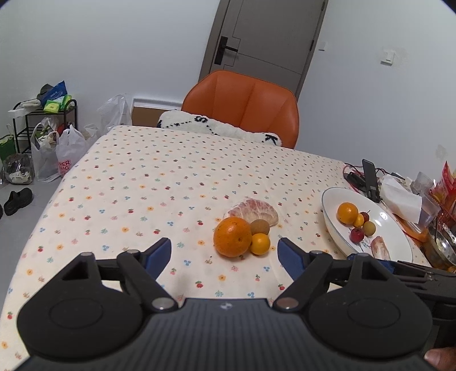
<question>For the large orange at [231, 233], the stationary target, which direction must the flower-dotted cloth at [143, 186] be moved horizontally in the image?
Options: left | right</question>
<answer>right</answer>
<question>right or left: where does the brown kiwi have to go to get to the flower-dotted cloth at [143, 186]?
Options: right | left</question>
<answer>left</answer>
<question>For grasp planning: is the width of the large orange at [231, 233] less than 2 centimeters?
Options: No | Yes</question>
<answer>No</answer>
